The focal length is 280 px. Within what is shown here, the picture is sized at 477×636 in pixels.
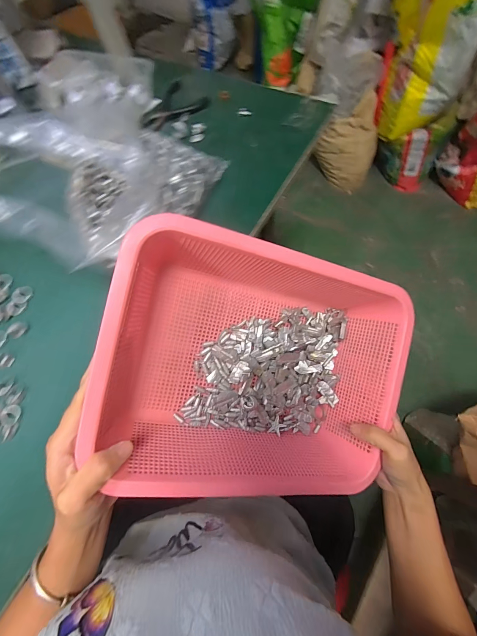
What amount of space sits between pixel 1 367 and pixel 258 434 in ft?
1.274

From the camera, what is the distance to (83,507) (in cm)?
20.1

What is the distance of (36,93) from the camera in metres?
0.561

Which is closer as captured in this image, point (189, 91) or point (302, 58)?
point (189, 91)

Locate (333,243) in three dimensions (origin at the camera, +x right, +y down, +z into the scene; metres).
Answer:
(0.436, -0.341, 1.300)

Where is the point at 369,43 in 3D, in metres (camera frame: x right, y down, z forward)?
(0.554, -1.157, 1.194)

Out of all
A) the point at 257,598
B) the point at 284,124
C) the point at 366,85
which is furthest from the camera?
the point at 366,85

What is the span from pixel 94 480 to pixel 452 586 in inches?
14.16

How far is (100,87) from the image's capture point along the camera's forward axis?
0.576m

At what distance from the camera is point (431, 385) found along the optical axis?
0.996m

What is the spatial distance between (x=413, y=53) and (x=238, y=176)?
1074 millimetres

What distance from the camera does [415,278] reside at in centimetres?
116.6

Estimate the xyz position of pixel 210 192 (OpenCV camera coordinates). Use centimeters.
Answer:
(-4.8, -21.5, 48.6)

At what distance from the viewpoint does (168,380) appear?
0.306 meters

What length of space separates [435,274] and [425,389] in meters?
0.470

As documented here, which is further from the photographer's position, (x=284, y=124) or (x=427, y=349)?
(x=427, y=349)

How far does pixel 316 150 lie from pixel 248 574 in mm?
1469

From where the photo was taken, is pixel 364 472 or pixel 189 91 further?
pixel 189 91

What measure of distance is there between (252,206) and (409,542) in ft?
1.596

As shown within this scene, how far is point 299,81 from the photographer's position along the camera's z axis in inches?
47.80

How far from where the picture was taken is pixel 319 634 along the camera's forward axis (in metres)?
0.175

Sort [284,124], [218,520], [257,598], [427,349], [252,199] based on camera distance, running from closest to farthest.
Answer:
[257,598] → [218,520] → [252,199] → [284,124] → [427,349]

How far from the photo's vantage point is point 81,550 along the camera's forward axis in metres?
0.241
